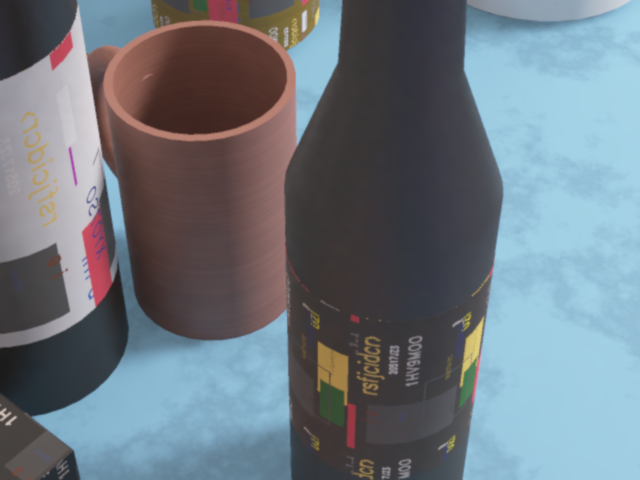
- Less than 90 cm between the lens and the mug near (200, 184)?
- yes
- Are the camera and the spot at (301, 177) separated by more than 20 cm?
- yes
- Need depth of the spot at (189, 155) from the camera. Report lengths in cm. Round it. Reply in plain English.
- 43 cm, roughly.
